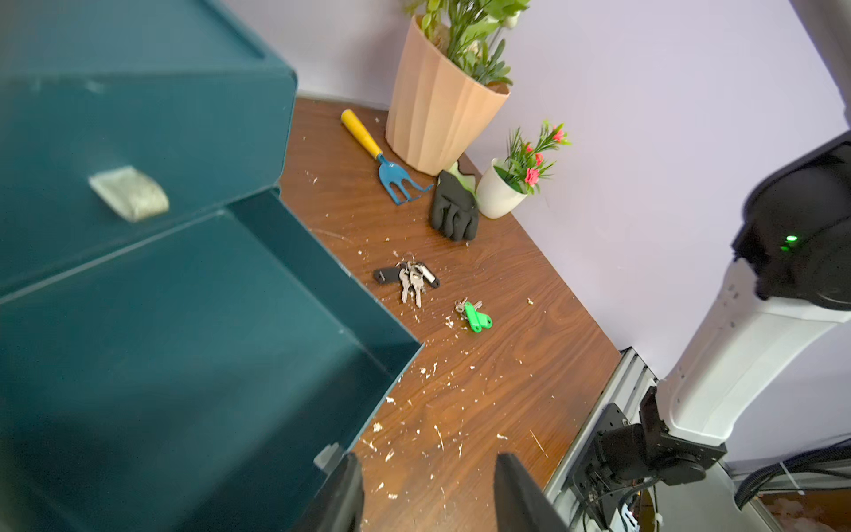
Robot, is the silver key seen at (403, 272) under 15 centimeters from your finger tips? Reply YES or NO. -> NO.
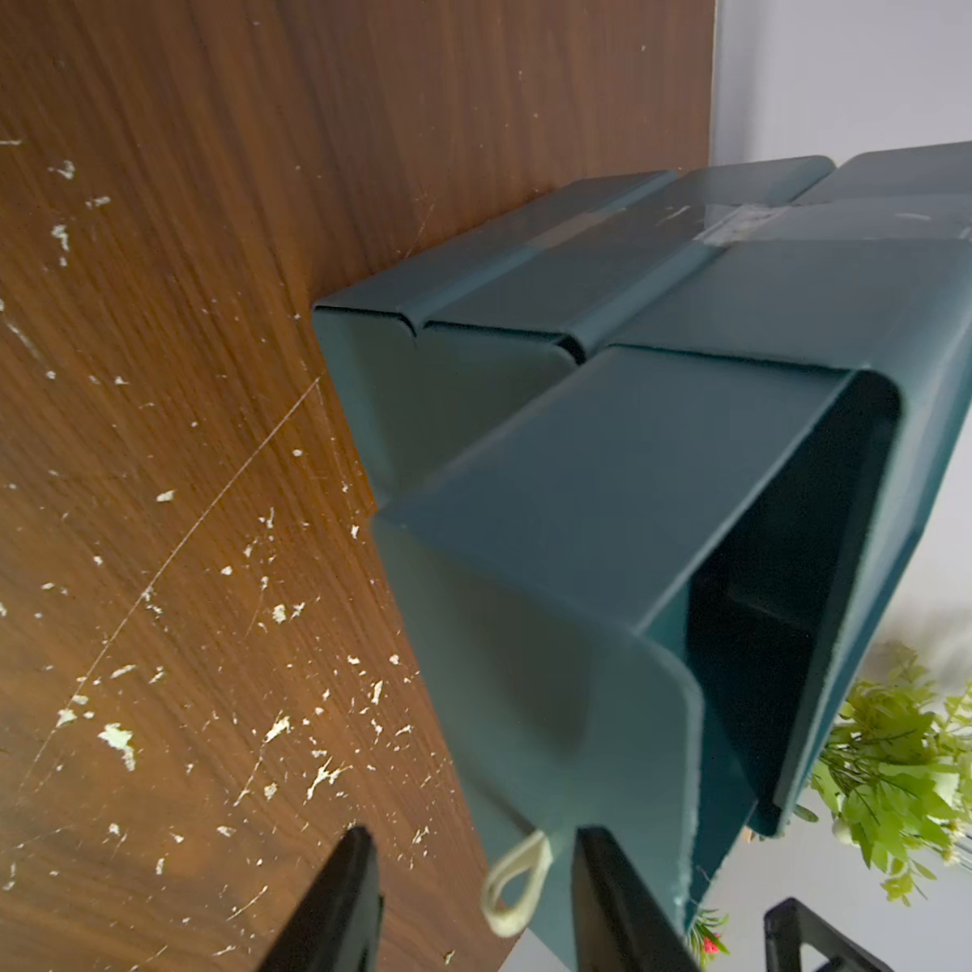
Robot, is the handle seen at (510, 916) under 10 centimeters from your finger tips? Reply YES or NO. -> YES.
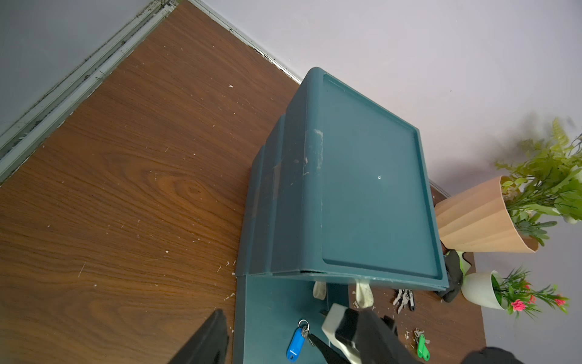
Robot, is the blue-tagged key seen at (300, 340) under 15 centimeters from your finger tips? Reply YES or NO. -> NO.
